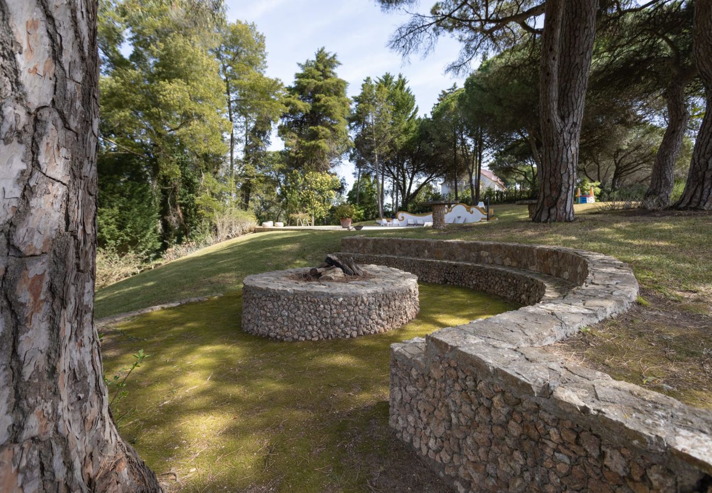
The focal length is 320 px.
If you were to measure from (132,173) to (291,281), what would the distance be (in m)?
13.2

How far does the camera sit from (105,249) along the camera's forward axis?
12.3 meters

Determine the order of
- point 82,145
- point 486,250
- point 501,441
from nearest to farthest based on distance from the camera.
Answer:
1. point 82,145
2. point 501,441
3. point 486,250

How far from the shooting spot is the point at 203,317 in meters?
5.89

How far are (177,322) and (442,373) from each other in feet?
17.1

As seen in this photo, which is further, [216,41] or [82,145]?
[216,41]

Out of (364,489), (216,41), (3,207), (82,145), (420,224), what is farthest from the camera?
(420,224)

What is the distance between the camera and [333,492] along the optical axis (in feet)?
6.83

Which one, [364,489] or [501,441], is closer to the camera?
[501,441]

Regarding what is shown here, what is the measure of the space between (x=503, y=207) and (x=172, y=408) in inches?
905

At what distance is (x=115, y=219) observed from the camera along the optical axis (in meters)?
12.9

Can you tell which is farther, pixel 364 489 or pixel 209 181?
pixel 209 181

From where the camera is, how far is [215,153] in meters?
16.6

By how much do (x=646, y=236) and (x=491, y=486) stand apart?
21.2 feet

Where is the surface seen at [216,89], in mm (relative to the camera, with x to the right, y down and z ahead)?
(-6554, -7404, 14844)

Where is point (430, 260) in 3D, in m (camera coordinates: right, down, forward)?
(1.89, 0.35, 8.00)

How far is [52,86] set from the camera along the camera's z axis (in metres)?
1.17

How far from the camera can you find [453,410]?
201 centimetres

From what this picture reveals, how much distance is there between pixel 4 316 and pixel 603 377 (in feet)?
8.29

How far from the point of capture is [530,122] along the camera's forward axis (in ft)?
49.9

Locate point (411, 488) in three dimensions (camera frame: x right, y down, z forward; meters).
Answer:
(0.36, 1.59, 2.07)

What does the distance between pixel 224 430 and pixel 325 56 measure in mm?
28887

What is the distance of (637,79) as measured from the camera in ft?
35.6
